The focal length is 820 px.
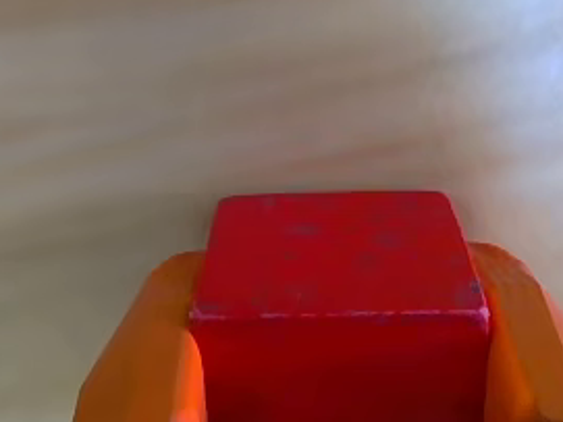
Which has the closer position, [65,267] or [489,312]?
[489,312]

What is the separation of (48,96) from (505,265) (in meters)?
0.082

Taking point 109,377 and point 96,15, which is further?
point 96,15

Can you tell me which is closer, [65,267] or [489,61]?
[489,61]

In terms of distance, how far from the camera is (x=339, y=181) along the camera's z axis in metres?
0.145

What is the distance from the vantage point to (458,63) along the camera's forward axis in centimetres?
13.4

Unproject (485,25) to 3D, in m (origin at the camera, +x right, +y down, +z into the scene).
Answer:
(0.033, -0.030, 0.131)

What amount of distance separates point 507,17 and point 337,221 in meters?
0.042

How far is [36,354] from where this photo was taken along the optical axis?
16.7 cm

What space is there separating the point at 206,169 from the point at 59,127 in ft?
0.089

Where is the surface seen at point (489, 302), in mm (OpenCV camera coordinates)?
(29, 13, 113)

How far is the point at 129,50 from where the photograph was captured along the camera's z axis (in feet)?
0.452

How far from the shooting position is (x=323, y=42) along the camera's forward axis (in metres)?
0.135

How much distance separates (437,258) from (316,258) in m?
0.017

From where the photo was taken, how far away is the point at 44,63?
140 mm

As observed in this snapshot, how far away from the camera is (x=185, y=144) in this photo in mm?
144

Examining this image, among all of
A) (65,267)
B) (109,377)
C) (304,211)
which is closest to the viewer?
(109,377)

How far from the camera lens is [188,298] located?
0.119 m

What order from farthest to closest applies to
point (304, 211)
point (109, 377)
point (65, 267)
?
point (65, 267) > point (304, 211) > point (109, 377)

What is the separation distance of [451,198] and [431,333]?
43mm

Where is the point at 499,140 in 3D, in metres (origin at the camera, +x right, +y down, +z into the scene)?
(0.037, -0.012, 0.140)

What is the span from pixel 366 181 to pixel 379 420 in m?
0.046

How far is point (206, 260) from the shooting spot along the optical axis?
0.122 meters
